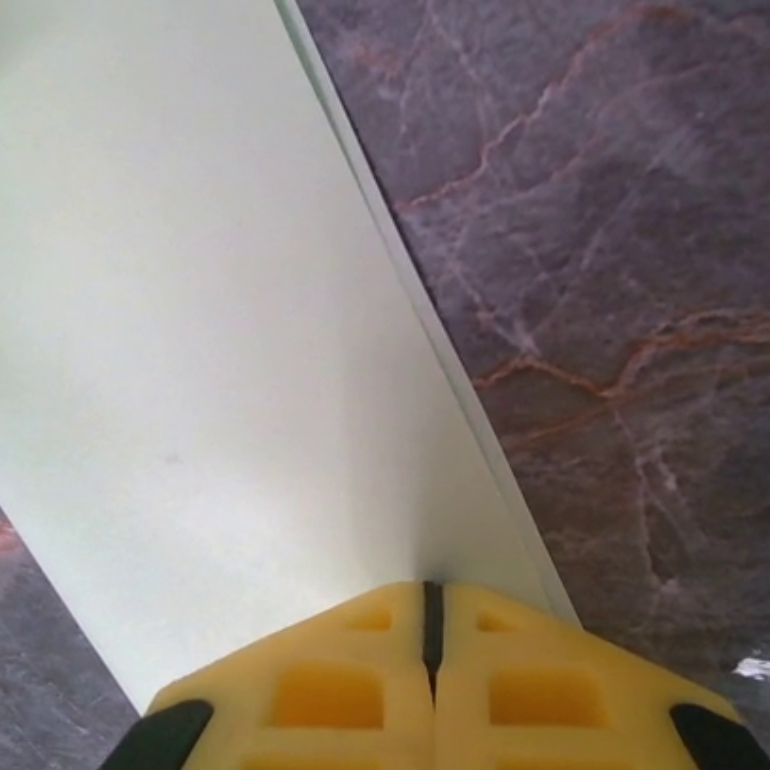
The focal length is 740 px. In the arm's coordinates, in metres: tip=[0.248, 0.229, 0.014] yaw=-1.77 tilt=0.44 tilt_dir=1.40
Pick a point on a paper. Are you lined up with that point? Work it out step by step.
Paper: pixel (117, 253)
Where the gripper would land: (446, 615)
Gap right in the image: about -0.044 m
Gap up in the image: about 0.042 m
Image right, in the arm's axes = (cos(yaw), sin(yaw)) = (cos(-1.77), sin(-1.77)) = (-0.198, -0.980)
Image up, in the arm's axes = (-sin(yaw), cos(yaw)) = (0.980, -0.198)
Move = gap right * image right + gap up * image up = -0.044 * (-0.198, -0.980) + 0.042 * (0.980, -0.198) = (0.050, 0.035) m
New position = tip + move = (0.248, 0.229) + (0.050, 0.035) = (0.298, 0.264) m
Length of the move = sqrt(0.050^2 + 0.035^2) = 0.061 m
Lined up (within 0.02 m)? 0.061 >= 0.02, so no
